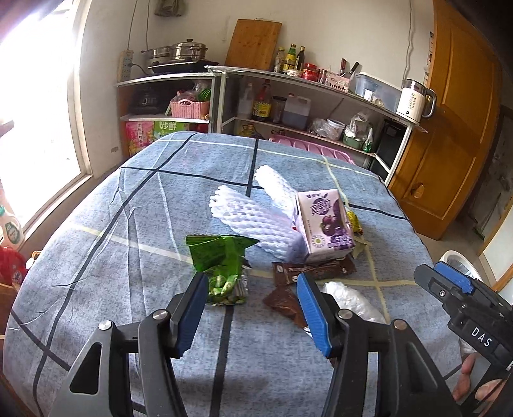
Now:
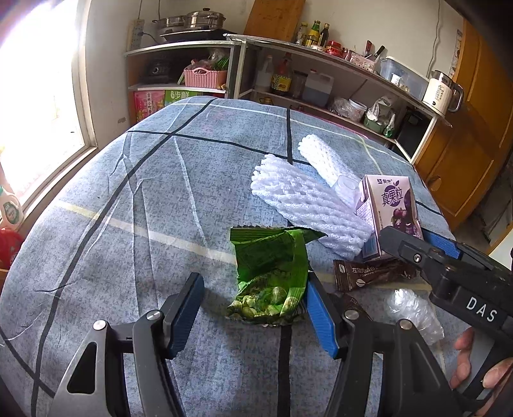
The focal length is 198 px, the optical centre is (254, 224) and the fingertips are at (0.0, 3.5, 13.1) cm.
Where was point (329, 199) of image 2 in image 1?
[263, 216]
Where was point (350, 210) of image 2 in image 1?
[282, 223]
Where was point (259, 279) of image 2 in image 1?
[208, 271]
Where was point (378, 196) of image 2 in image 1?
[307, 208]
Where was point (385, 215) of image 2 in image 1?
[314, 222]
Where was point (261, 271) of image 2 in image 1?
[210, 266]
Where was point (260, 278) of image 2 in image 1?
[208, 270]
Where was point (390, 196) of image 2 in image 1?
[318, 207]
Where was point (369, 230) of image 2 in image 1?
[294, 237]
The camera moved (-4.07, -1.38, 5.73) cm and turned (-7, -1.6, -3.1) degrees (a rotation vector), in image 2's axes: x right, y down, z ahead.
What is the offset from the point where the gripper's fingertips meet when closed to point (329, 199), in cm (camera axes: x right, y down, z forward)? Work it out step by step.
Same point in image 1: (263, 216)
Lens distortion: small
With the camera's turn undone = (263, 216) rotated by (7, 1.6, 3.1) degrees = (270, 192)
Parallax in x = 270 − 329 = -59 px
Pixels from centre = 270 − 254 = 16 px
Depth = (focal length × move right − pixels from centre × move ahead) ÷ parallax = (198 × (-4.07) − 16 × 5.73) ÷ (-59) = (-805.86 − 91.68) ÷ (-59) = -897.54 ÷ (-59) = 15.2 cm
Right of the camera ≈ 6.1 cm
Down from the camera ≈ -2.0 cm
From the fingertips = (right, down, depth) − fingertips = (6.1, -2.0, 15.2) − (0.0, 3.5, 13.1) = (6.1, -5.5, 2.1) cm
Is that point where the fingertips would close? no
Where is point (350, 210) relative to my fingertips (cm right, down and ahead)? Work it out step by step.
Same point in image 1: (282, 223)
Lens distortion: too large to triangulate
Depth ≈ 13.9 cm
Right of the camera ≈ 7.4 cm
Down from the camera ≈ -1.0 cm
From the fingertips = (right, down, depth) − fingertips = (7.4, -1.0, 13.9) − (0.0, 3.5, 13.1) = (7.4, -4.5, 0.8) cm
Is that point where the fingertips would close? no
